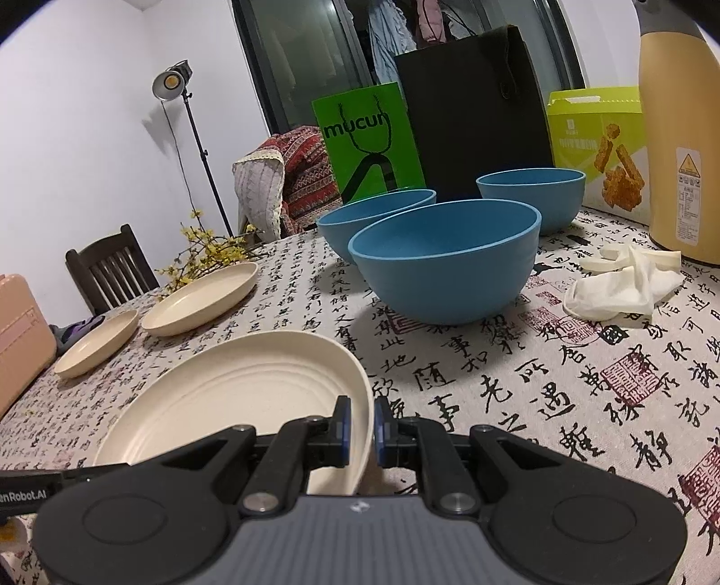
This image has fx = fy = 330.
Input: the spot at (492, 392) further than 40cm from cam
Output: No.
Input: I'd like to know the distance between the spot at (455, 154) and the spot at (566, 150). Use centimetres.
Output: 22.0cm.
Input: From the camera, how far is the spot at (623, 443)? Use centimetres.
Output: 12.3cm.
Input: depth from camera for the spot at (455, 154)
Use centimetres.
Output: 57.1cm.
